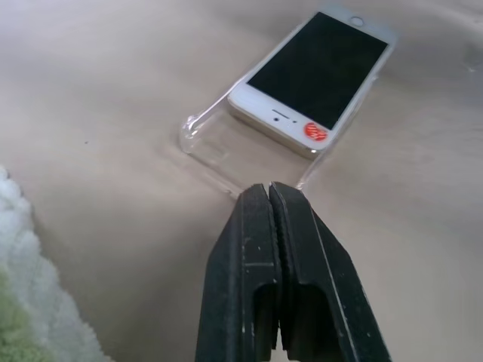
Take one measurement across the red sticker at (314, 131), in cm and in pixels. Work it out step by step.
Physical size ≈ 1.0 cm
Edge pixels: (305, 125), (324, 139)
Size in the image = √((324 − 305)² + (139 − 125)²) = 24 px
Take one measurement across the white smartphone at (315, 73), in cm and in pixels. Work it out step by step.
Physical size ≈ 5.4 cm
Edge pixels: (277, 46), (357, 103)
Size in the image = √((357 − 277)² + (103 − 46)²) = 98 px
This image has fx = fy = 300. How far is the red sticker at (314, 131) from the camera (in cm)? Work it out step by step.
Distance = focal length × physical size / size in the image = 300 × 1.0 / 24 = 12.5 cm
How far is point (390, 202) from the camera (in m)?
0.13
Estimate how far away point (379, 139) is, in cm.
14.7
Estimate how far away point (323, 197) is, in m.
0.12
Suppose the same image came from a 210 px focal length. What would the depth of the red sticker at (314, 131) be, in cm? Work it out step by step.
Distance = focal length × physical size / size in the image = 210 × 1.0 / 24 = 8.8 cm
